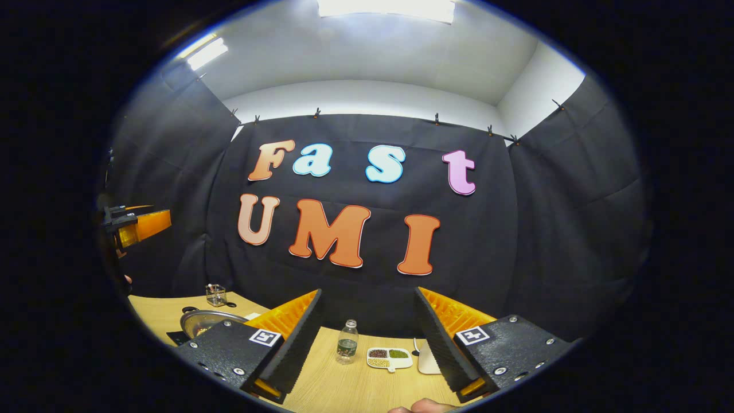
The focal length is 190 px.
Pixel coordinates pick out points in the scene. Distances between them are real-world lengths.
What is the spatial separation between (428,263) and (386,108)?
2104mm

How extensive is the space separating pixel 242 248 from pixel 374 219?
731 mm

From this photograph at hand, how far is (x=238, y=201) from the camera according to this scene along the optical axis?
839mm

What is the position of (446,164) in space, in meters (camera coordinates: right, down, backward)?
(0.409, -0.274, -0.868)

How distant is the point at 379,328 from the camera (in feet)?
2.227

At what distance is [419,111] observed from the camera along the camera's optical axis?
189.9cm

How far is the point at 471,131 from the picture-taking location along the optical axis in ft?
3.084

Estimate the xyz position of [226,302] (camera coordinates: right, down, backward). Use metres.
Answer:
(-0.643, 0.472, -0.544)

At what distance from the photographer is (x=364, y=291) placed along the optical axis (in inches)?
29.02

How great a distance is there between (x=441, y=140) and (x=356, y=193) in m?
0.602

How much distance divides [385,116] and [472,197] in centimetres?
72.7

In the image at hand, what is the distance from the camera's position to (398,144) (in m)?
0.912

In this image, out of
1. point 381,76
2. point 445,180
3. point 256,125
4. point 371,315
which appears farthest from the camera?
point 381,76

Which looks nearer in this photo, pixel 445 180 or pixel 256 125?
pixel 445 180

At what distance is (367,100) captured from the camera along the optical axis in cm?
201.5

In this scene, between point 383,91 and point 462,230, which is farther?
point 383,91

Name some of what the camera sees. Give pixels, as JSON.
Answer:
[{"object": "glass holder", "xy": [216, 295]}, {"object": "water bottle", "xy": [347, 343]}, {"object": "small black handle", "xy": [189, 309]}, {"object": "wooden table", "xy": [344, 384]}, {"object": "black flat slab", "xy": [173, 338]}]

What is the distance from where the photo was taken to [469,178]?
84.1cm
